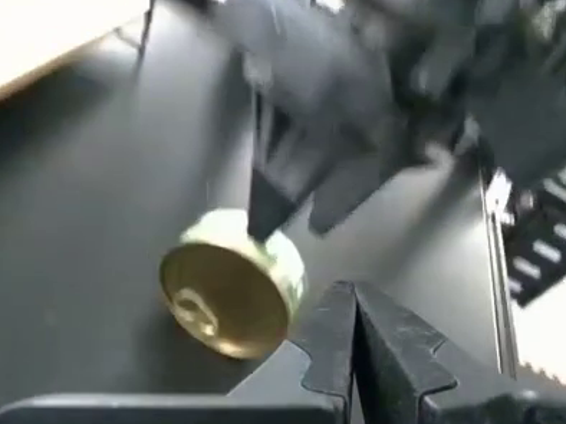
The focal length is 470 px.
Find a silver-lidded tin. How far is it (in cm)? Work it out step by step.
Location: (232, 280)
Edge pixels: (174, 248), (291, 317)
Span in pixels = sqrt((291 - 174)^2 + (317 - 248)^2) = 136 px
Actual span: about 7.2 cm
Depth = focal length * actual span / span in pixels = 470 * 7.2 / 136 = 24.9 cm
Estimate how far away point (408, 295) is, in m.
0.409
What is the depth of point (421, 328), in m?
0.080
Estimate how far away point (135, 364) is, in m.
0.270
